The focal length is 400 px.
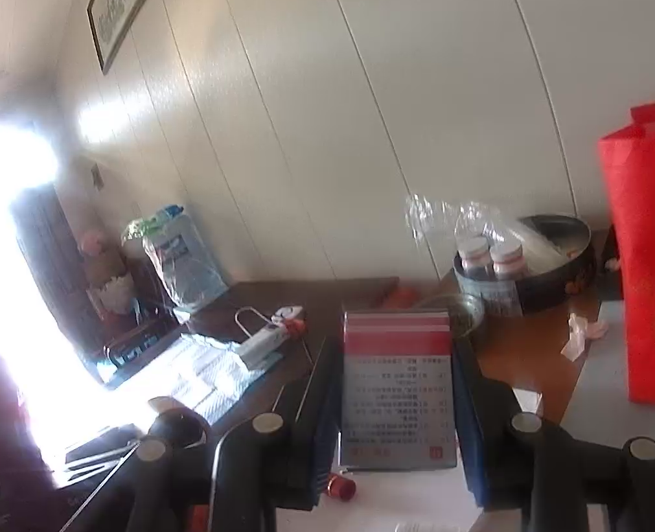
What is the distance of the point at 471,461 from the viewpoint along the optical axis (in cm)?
7.3

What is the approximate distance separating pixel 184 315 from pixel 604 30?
1.833 metres

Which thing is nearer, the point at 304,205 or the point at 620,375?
the point at 620,375

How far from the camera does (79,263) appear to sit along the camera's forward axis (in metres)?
3.085

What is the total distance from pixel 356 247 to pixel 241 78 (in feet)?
2.100

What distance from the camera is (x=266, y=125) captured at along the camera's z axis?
3.813 feet

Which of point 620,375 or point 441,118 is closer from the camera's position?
point 620,375

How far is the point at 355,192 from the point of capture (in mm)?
1060

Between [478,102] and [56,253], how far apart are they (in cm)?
352.7

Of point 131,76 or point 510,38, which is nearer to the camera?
point 510,38

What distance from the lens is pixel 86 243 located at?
9.761 ft

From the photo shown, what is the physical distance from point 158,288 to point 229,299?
1.243 m

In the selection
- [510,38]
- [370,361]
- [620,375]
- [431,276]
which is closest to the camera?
[370,361]

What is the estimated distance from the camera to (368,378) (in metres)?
0.103

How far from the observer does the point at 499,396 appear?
82mm

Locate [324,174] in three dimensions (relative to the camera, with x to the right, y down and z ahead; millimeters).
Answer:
(-10, -255, 1105)

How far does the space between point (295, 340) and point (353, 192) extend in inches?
16.53

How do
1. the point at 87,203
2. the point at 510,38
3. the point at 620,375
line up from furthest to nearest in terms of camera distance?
the point at 87,203 > the point at 510,38 > the point at 620,375

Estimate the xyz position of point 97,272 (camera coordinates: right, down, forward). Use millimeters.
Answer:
(-1950, 85, 2959)

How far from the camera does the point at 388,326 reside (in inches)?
4.31

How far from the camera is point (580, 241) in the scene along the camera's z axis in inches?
23.58

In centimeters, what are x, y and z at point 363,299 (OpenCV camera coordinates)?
(9.4, 8.6, 103.8)
